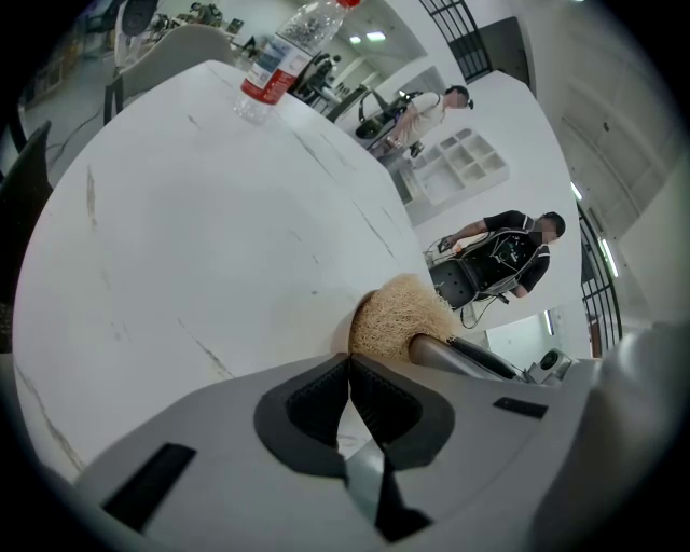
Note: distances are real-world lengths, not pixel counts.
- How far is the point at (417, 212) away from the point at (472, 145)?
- ~4 feet
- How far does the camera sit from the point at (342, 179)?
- ~1 foot
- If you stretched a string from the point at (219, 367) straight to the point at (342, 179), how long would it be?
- ~1 foot
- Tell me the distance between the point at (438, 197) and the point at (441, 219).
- ~1 foot
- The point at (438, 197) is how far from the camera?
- ~7 feet
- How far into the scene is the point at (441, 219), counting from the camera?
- ~7 feet
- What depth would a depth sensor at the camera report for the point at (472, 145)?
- ~5 feet
